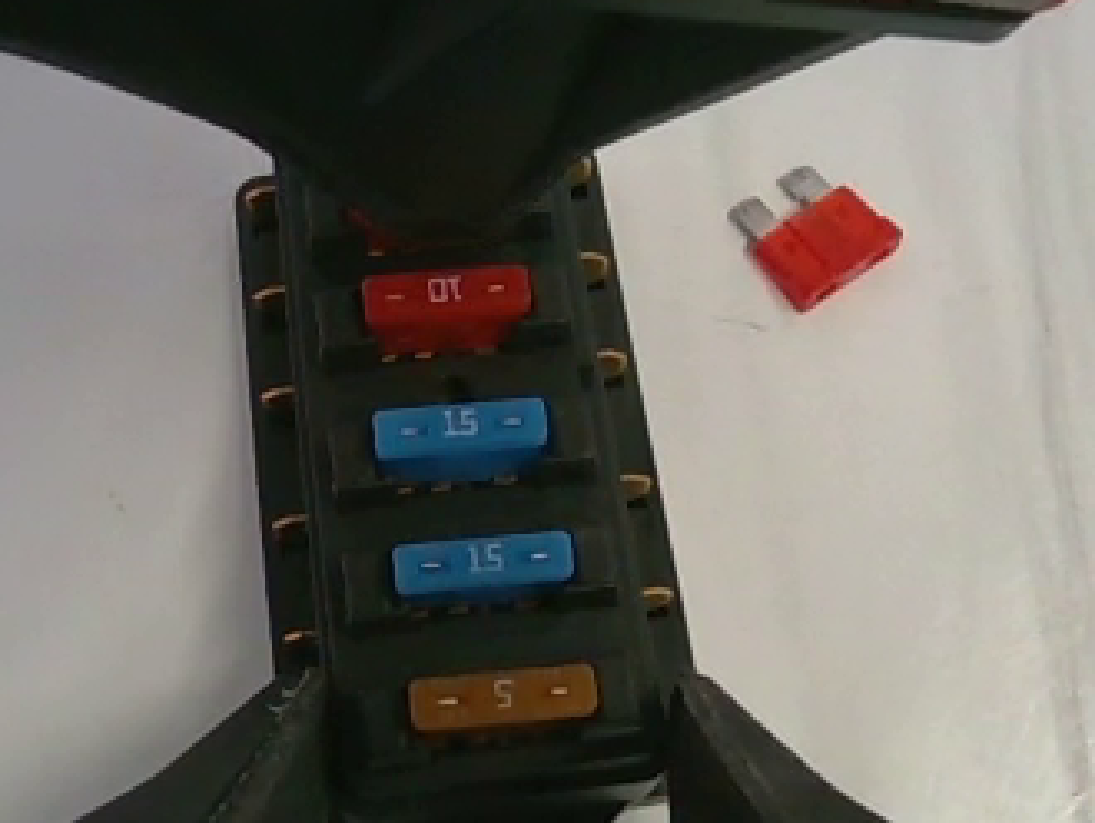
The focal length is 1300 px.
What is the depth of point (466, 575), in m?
0.135
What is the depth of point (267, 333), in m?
0.167
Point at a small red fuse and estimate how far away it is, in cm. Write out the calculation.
Position in the image: (834, 237)
Endpoints: (762, 264), (859, 199)
Span in pixels = √((859 − 762)² + (264 − 199)²) = 117 px
Real span ≈ 1.8 cm
Distance = focal length × real span ÷ span in pixels = 1300 × 1.8 ÷ 117 = 20.0 cm
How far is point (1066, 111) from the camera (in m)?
0.198
